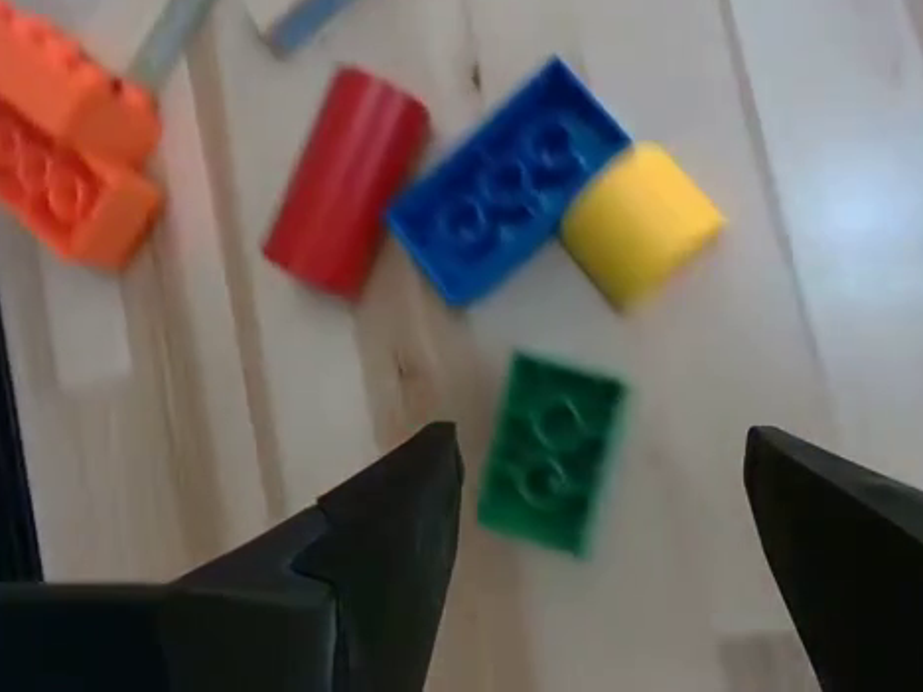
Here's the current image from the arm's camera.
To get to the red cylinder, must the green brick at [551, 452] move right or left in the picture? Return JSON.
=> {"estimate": "left"}
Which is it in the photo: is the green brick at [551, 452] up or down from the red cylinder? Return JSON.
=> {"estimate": "down"}
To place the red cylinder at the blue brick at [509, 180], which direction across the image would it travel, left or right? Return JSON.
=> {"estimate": "right"}
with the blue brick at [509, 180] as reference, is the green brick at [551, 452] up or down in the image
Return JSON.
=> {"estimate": "down"}
